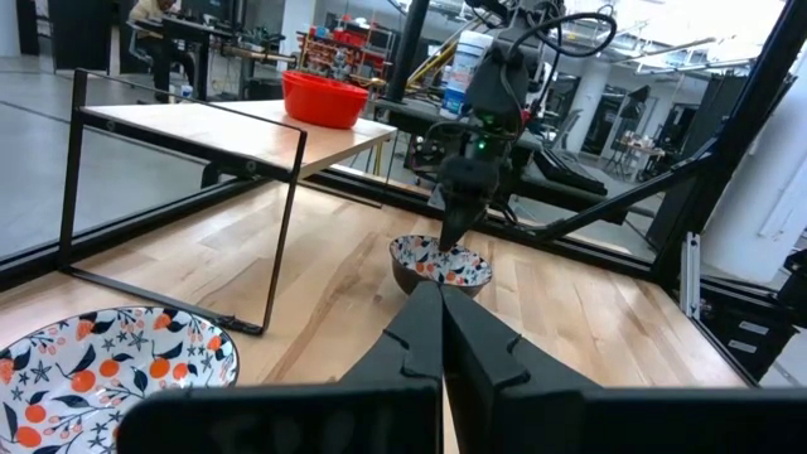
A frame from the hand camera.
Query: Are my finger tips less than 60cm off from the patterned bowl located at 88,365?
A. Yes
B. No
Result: A
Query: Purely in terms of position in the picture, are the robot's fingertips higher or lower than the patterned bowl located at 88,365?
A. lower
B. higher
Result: B
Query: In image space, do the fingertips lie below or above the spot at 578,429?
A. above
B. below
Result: A
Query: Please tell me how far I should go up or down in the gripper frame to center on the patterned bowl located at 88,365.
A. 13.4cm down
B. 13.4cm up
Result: A
